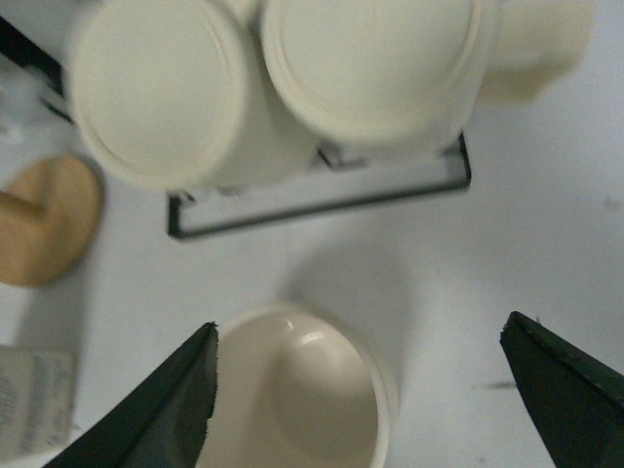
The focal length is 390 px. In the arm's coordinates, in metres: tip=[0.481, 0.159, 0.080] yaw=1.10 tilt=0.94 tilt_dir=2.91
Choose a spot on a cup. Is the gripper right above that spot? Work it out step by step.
Cup: pixel (303, 390)
Spot straight below the gripper: (400, 364)
Error right in the picture ~ -0.062 m
Error up in the picture ~ -0.016 m
Picture right, in the arm's axes = (cos(yaw), sin(yaw)) = (cos(1.10), sin(1.10)) = (0.454, 0.891)
Picture up, in the arm's axes = (-sin(yaw), cos(yaw)) = (-0.891, 0.454)
Move = error right * picture right + error up * picture up = -0.062 * (0.454, 0.891) + (-0.016) * (-0.891, 0.454) = (-0.014, -0.063) m
New position = tip + move = (0.481, 0.159) + (-0.014, -0.063) = (0.467, 0.096) m
Length of the move = sqrt((-0.014)**2 + (-0.063)**2) = 0.065 m
Lined up (within 0.02 m)? 0.065 >= 0.02, so no
